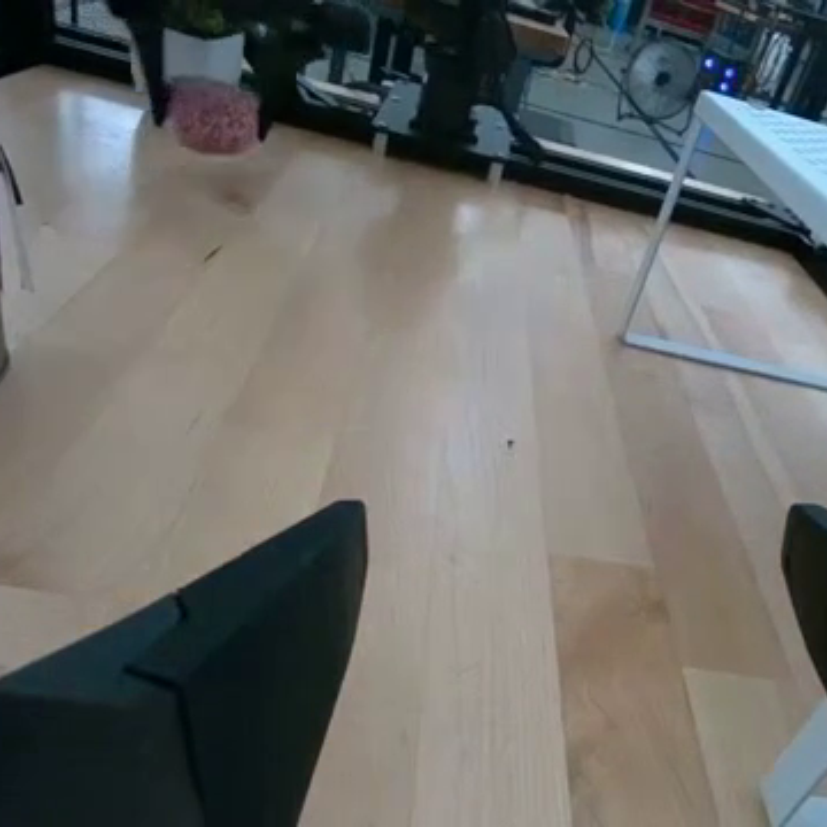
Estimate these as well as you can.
Tell me the width of the candle in the real world. Measure in mm. Return JSON.
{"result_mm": 57}
